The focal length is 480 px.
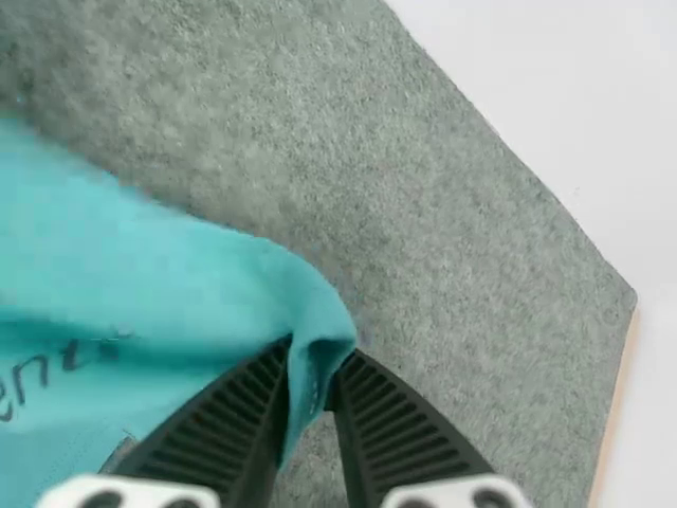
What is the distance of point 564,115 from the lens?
0.36 meters

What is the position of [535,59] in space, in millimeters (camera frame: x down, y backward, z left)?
(-138, -338, -132)

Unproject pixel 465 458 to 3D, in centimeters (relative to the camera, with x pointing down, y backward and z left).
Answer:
(3.6, -8.5, -2.1)

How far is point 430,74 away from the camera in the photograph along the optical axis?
1.193 feet

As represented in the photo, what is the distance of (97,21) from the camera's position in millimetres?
236

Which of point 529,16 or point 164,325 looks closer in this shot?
point 164,325

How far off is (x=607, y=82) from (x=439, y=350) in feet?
0.72

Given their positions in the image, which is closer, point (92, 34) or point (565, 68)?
point (92, 34)

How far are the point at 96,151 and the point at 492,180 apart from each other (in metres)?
0.29

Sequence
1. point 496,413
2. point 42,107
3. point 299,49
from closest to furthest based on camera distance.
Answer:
1. point 42,107
2. point 299,49
3. point 496,413

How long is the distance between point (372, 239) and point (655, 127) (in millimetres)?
218

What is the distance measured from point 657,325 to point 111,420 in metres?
0.52

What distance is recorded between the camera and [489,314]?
1.234 ft

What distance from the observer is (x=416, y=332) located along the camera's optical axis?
0.33 meters

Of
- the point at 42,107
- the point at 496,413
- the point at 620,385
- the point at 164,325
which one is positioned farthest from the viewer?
the point at 620,385

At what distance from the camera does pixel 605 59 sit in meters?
0.32

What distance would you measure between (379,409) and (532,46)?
316mm

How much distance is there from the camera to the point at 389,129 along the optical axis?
33.6 cm

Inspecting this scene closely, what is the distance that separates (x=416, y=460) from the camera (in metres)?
0.09

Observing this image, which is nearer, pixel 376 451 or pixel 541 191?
pixel 376 451

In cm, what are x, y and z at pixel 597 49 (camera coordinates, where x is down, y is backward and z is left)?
(-13.5, -31.3, -16.3)

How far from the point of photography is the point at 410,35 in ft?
1.17

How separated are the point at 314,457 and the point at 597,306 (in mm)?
322
